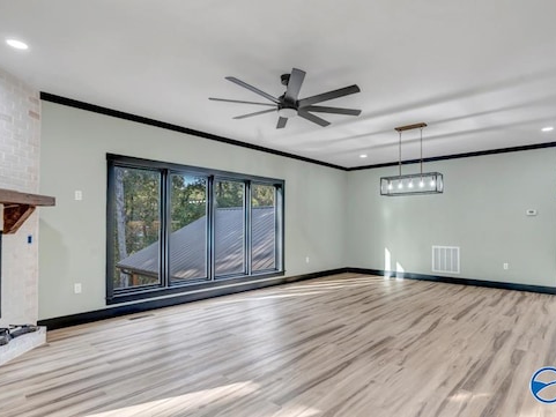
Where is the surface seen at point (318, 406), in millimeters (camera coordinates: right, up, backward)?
(288, -1381, -2479)

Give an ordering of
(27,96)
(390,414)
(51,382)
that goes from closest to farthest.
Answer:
(390,414) → (51,382) → (27,96)

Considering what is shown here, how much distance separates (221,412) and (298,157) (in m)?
6.02

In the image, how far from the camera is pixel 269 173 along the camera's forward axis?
7.24 metres

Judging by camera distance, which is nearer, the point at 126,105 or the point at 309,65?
the point at 309,65

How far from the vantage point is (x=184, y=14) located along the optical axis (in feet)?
8.78

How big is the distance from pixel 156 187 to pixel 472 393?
15.6 feet

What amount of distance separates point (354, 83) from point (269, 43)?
1178 millimetres

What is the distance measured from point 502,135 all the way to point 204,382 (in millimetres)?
5819

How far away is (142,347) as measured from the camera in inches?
148

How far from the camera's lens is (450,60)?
10.6ft

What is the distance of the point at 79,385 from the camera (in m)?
2.92

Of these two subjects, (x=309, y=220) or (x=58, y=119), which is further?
(x=309, y=220)

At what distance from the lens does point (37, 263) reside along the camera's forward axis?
14.0ft

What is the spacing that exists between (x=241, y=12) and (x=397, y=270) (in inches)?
274

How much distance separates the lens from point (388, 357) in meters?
3.30

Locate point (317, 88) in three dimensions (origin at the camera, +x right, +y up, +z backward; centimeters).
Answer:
(45, 134, -395)

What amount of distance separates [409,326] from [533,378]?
1560 millimetres

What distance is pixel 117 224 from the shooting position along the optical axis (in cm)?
510

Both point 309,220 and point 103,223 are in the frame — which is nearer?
point 103,223

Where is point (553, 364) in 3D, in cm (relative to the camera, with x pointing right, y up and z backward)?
(246, -140, -304)

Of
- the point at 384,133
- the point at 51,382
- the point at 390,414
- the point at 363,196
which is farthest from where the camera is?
the point at 363,196

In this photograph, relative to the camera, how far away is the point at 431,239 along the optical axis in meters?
7.65
